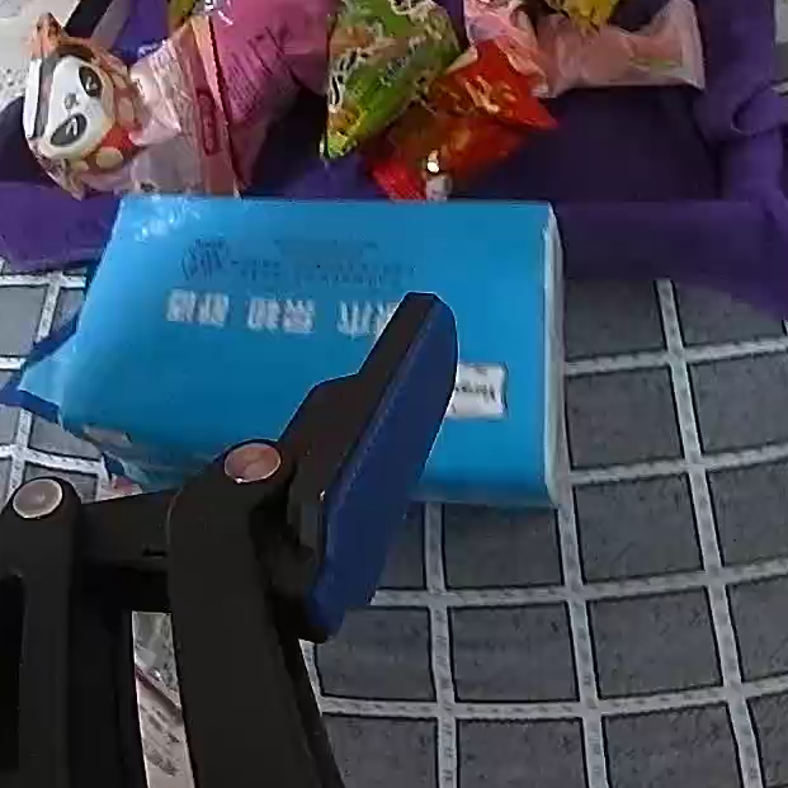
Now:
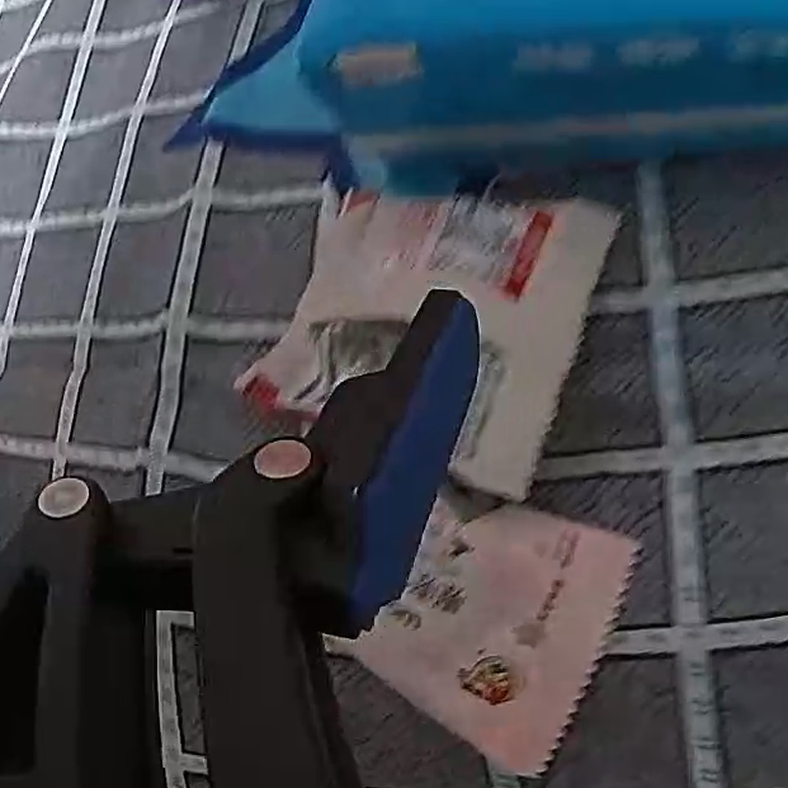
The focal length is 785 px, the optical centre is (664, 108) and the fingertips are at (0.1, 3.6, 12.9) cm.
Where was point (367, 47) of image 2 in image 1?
[97, 427]
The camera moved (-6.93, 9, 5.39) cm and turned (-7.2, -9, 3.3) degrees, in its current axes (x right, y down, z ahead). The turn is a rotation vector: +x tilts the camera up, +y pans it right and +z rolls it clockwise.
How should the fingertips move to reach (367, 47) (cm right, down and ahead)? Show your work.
Same point in image 1: (97, 427)
Lens distortion: too large to triangulate
Depth by eye ≈ 15.1 cm
Right of the camera ≈ -6.0 cm
Down from the camera ≈ -1.2 cm
From the fingertips = (right, down, depth) - fingertips = (-6.0, -1.2, 15.1) - (0.1, 3.6, 12.9) = (-6.1, -4.8, 2.2) cm
Is that point where the fingertips would close? no
